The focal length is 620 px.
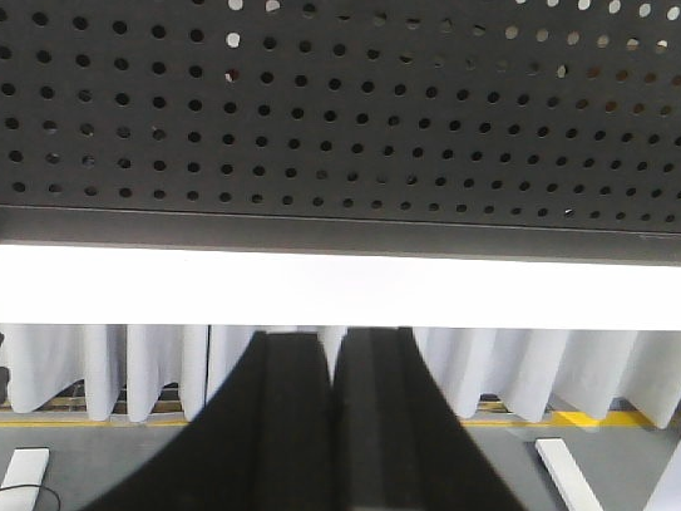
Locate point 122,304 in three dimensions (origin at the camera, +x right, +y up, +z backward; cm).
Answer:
(-10.6, -2.4, -30.4)

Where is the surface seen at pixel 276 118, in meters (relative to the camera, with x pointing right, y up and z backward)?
(-0.030, 0.065, -0.291)

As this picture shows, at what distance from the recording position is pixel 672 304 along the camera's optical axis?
1.216 ft

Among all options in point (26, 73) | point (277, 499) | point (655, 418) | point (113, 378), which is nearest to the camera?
point (277, 499)

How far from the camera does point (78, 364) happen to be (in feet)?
4.08

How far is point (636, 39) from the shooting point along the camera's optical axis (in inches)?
11.79

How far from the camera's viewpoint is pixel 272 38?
27.0 centimetres

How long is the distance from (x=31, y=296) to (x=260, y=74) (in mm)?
150

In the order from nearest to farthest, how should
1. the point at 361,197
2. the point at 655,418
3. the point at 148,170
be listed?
the point at 148,170 < the point at 361,197 < the point at 655,418

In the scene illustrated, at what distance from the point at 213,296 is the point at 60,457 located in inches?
40.84

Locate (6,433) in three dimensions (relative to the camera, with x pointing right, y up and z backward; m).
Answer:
(-0.634, -0.337, -1.202)

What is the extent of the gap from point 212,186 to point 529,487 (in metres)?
1.19

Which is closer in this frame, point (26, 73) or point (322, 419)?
point (322, 419)

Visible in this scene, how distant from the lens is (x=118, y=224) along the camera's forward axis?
0.31 m

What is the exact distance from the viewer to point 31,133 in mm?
276

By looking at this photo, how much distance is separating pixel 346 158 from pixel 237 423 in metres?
0.23

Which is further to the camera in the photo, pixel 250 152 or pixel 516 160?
pixel 516 160

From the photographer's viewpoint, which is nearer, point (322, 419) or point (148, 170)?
point (322, 419)

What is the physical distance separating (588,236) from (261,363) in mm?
305

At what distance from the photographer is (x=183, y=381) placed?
122.9 centimetres

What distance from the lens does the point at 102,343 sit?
1.15 meters

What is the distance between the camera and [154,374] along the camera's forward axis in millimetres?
1214

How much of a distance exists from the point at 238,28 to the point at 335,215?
107mm
